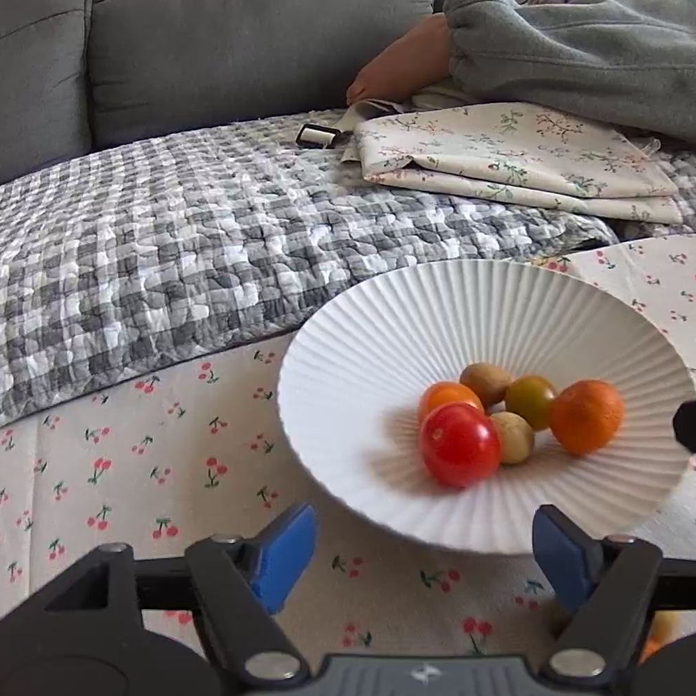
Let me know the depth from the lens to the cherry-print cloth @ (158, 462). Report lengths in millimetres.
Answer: 260 mm from the camera.
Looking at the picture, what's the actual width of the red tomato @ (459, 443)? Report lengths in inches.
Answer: Around 1.3 in across.
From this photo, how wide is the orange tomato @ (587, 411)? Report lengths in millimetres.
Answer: About 37 mm across.
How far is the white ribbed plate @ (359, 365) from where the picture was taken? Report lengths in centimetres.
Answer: It's 28.4 cm away.
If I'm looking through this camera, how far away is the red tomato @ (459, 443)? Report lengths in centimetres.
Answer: 21.8 cm, roughly.
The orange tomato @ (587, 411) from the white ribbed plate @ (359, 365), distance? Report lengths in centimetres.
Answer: Just about 12.5 cm.
